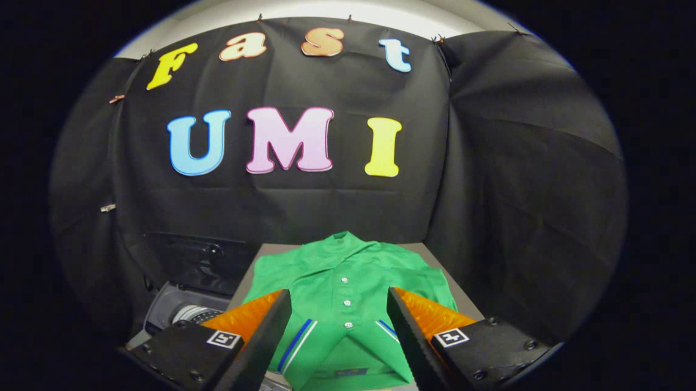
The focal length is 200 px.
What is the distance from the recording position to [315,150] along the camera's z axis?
0.79 m

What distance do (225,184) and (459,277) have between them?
3.762 ft

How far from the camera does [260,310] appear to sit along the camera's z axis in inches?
3.88

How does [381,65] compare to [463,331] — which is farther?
[381,65]

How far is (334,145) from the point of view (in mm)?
800

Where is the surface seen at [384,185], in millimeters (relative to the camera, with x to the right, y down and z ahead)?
(161, -52, 877)

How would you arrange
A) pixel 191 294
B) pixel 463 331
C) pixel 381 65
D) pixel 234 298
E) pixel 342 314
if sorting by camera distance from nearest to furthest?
pixel 463 331, pixel 342 314, pixel 234 298, pixel 191 294, pixel 381 65

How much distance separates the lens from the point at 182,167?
2.125 ft

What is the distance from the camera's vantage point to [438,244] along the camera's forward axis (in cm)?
89.2

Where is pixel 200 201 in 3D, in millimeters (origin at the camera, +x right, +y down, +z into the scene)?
(-636, 16, 701)

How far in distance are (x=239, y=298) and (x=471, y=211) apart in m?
0.87

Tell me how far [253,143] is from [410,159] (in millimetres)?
677

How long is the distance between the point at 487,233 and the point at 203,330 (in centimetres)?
88.3

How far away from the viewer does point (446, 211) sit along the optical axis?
86.1 cm

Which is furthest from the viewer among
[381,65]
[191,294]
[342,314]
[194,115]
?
[381,65]

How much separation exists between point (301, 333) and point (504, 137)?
0.87m

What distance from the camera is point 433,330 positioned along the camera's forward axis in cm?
7.5

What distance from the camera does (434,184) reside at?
2.946 feet

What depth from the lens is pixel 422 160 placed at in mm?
869

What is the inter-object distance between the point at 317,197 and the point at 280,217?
187 millimetres

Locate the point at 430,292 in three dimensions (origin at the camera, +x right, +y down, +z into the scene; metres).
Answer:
(0.114, 0.149, 0.225)

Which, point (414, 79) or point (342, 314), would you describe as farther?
point (414, 79)

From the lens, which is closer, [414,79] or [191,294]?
[191,294]
